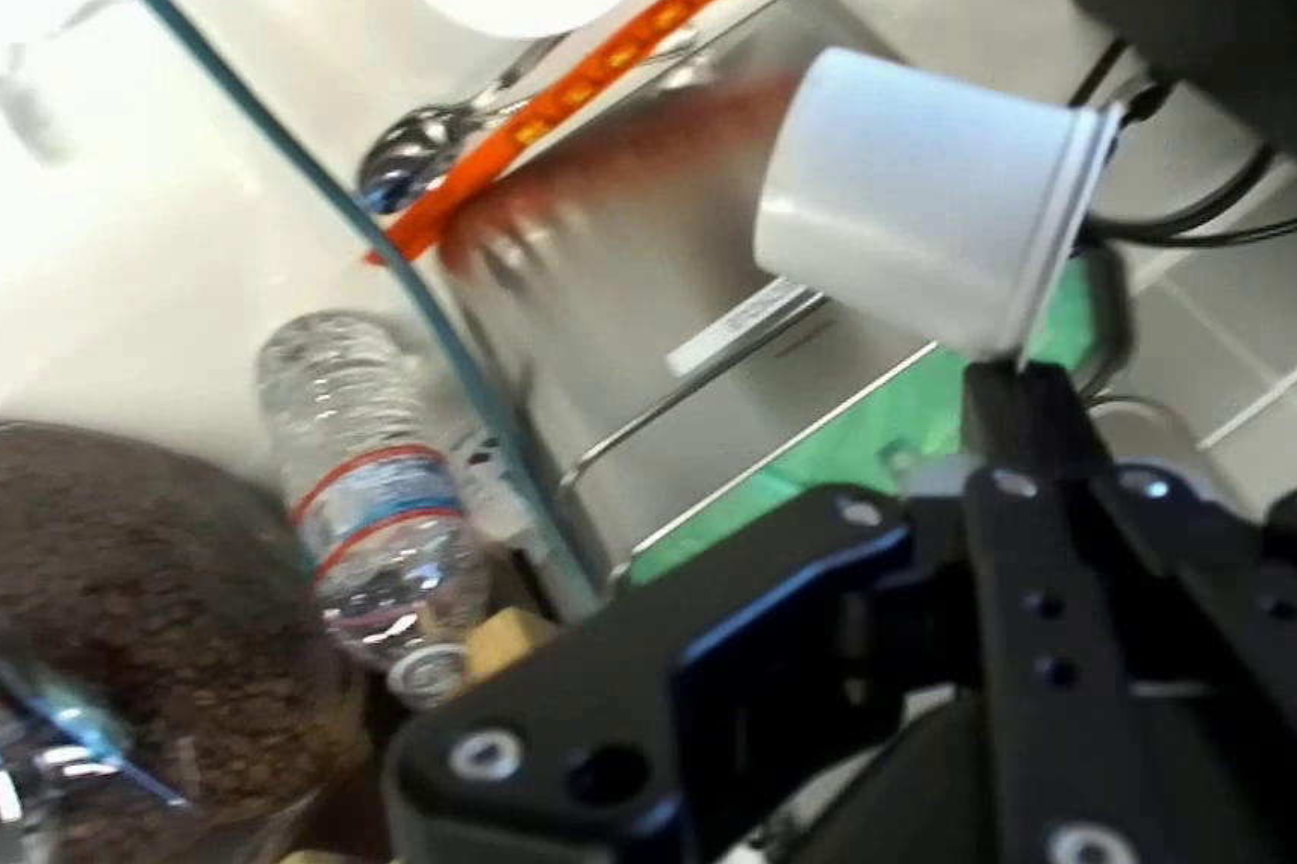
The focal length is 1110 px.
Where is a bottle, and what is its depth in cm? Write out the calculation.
Position in the image: (386, 534)
Opposite edges: (299, 536), (452, 479)
Size in pixels = sqrt((452 - 299)**2 + (536 - 479)**2) = 163 px
Physical size ~ 6.5 cm
Distance = focal length * physical size / size in pixels = 1110 * 6.5 / 163 = 44.3 cm
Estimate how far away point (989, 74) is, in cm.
63.6
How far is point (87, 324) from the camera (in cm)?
47.0
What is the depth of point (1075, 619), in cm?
9.6
